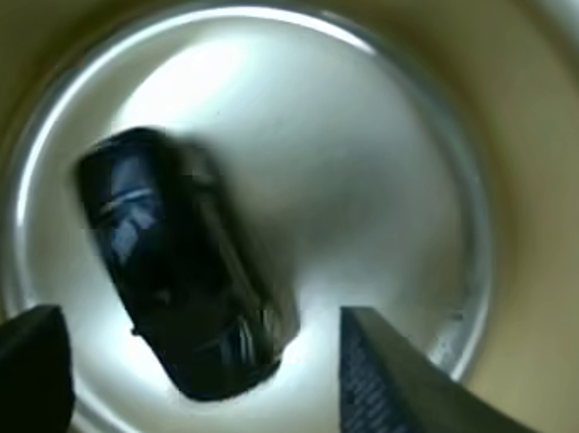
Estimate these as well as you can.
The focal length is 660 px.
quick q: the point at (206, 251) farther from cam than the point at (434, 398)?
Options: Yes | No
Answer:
Yes
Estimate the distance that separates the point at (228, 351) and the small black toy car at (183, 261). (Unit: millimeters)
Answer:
22 millimetres
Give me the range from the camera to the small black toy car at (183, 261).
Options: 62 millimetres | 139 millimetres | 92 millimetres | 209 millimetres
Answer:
139 millimetres
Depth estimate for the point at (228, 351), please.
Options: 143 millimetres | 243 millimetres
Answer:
143 millimetres
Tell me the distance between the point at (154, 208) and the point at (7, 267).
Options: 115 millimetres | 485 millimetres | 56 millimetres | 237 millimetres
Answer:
56 millimetres
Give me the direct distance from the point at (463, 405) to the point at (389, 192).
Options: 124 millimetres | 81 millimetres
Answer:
81 millimetres
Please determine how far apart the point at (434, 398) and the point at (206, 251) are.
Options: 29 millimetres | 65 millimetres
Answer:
65 millimetres
